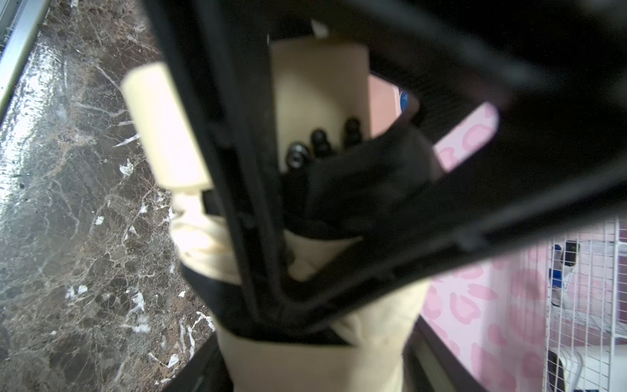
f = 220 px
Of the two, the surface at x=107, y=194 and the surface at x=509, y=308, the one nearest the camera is the surface at x=107, y=194.
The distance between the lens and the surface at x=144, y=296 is ten inches.
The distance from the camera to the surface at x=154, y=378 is ten inches.
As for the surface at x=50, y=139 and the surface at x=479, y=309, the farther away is the surface at x=479, y=309.
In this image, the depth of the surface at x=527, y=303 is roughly seventeen inches.
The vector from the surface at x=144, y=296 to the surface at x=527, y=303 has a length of twenty-six inches.
